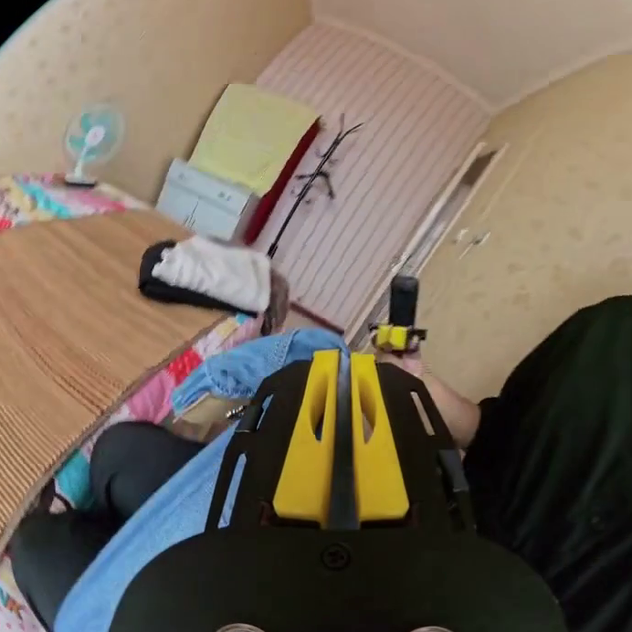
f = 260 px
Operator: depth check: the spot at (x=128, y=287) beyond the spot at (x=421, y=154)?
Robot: No
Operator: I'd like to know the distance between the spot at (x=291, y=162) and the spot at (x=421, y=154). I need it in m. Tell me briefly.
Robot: 1.45 m
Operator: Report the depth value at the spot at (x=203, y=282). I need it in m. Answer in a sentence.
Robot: The spot at (x=203, y=282) sits about 0.89 m away.
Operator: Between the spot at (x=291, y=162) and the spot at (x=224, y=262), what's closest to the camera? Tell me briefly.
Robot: Looks like the spot at (x=224, y=262).
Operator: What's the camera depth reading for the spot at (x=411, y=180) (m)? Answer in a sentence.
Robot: The depth is 2.65 m.
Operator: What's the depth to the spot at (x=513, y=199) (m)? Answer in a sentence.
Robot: It's roughly 1.21 m from the lens.
